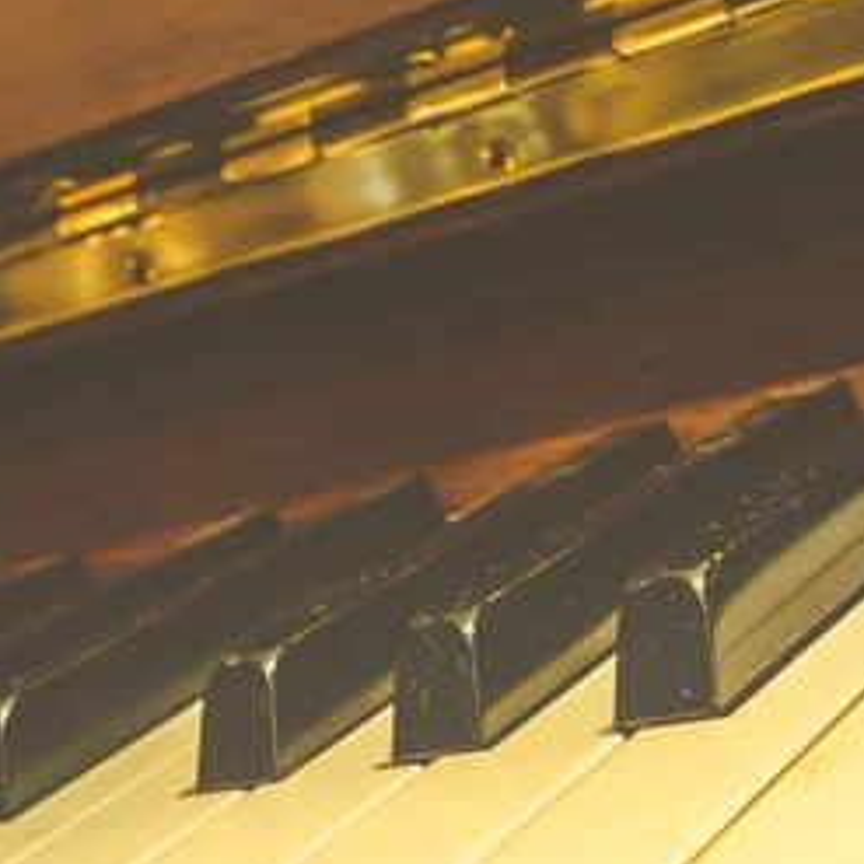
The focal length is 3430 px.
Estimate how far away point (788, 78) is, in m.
0.374
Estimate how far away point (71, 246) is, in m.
0.443
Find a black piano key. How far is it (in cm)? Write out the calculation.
Pixel: (379, 613)
Edges: (201, 760), (648, 432)
Size in the image = sqrt((648 - 201)^2 + (760 - 432)^2) = 554 px
Actual size ≈ 5.9 cm
Depth = focal length * actual size / size in the image = 3430 * 5.9 / 554 = 36.5 cm
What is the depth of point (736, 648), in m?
0.320
